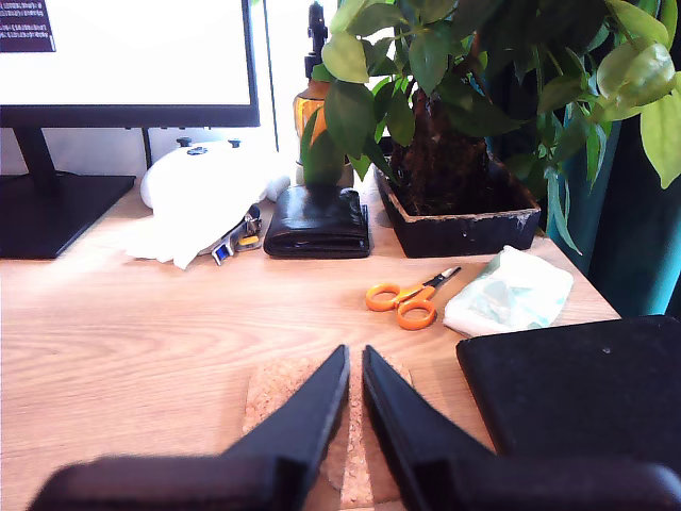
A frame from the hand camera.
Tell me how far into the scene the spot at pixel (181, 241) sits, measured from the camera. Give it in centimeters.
About 42.7 centimeters.

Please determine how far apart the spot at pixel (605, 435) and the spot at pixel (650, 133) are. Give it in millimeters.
I get 228 millimeters.

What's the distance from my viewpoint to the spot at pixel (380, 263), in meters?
It's about 0.423 meters away.

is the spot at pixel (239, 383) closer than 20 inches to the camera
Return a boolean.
True

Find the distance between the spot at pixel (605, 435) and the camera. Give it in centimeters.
23.3 centimeters.

